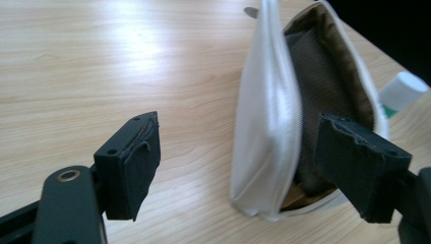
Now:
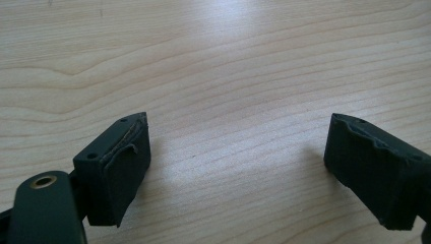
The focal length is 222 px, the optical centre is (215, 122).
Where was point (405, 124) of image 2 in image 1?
out of view
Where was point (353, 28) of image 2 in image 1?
hidden
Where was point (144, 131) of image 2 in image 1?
on the gripper
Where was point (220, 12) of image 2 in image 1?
[24, 170]
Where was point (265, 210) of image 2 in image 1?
out of view
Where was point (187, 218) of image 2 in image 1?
out of view
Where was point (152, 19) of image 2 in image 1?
out of view
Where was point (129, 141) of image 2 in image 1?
on the gripper
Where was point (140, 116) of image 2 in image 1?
on the gripper
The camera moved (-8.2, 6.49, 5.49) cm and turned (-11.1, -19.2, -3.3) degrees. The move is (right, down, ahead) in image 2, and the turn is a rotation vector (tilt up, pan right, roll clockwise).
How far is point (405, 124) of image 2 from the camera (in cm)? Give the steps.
Match in image 1: out of view, so can't triangulate
Depth by eye ≈ 10.8 cm
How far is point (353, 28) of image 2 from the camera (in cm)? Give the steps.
Match in image 1: hidden, so can't triangulate
Depth by eye ≈ 13.7 cm
